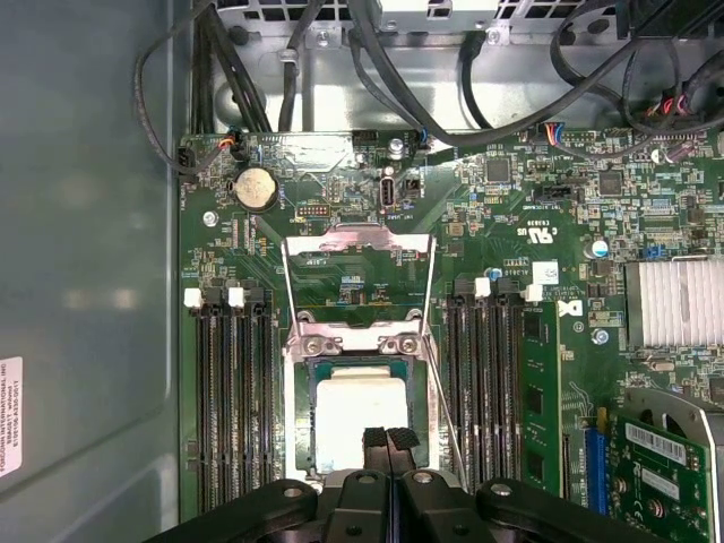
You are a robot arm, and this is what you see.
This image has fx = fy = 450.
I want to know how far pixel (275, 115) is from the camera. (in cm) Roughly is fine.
~25 centimetres
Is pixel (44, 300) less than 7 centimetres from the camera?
no
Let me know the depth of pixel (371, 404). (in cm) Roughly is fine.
~21 centimetres
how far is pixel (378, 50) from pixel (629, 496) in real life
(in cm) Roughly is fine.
~21 centimetres
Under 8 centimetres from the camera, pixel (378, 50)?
no
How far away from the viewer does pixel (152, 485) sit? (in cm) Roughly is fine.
~20 centimetres
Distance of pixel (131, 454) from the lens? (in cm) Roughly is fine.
~18 centimetres
